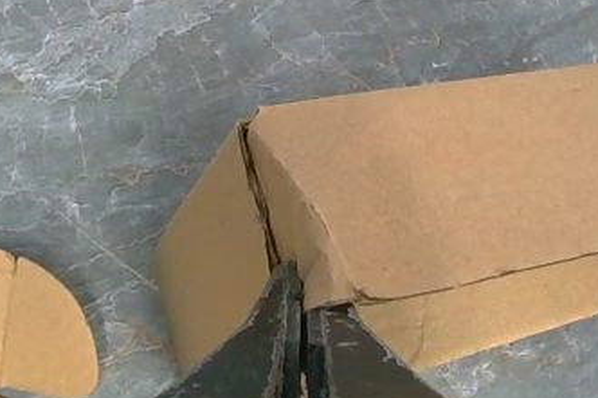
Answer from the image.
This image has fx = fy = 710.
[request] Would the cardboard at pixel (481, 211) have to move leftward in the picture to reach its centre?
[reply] yes
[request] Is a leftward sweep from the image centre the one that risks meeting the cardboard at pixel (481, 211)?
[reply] no
